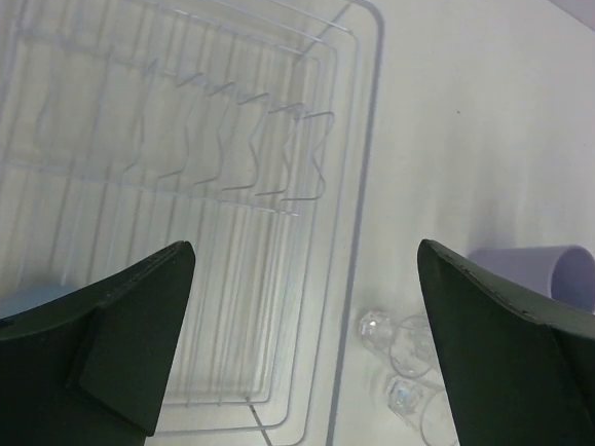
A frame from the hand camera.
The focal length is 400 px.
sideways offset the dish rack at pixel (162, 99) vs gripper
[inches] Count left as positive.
5.4
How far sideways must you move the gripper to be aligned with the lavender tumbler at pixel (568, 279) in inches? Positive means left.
-12.0
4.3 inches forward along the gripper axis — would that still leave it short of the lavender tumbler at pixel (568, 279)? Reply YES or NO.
YES.
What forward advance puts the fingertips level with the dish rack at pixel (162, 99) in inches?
9.5
